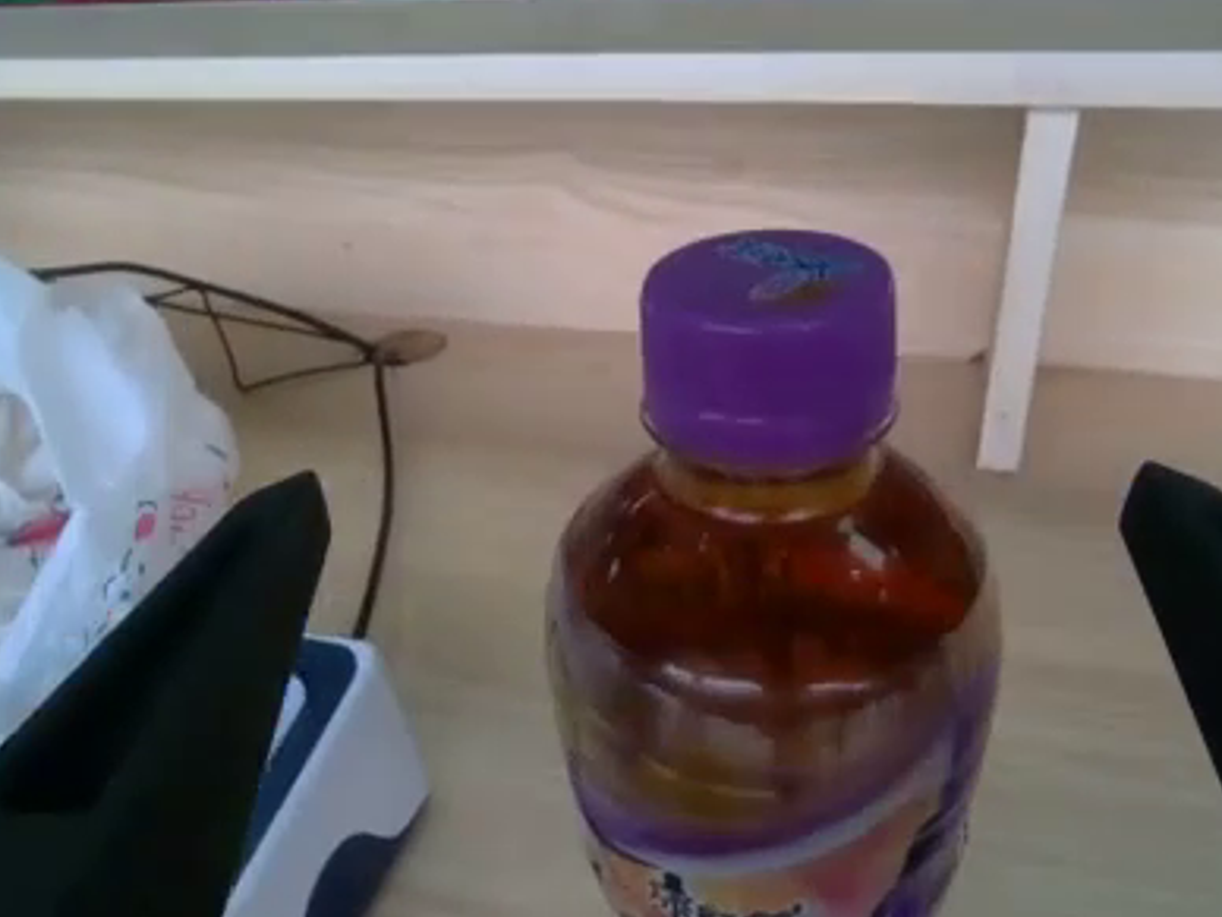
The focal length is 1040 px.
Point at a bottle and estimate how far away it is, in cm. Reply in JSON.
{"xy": [770, 590], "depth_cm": 11.4}
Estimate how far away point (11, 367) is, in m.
0.42
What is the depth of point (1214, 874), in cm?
29.7
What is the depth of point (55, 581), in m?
0.39
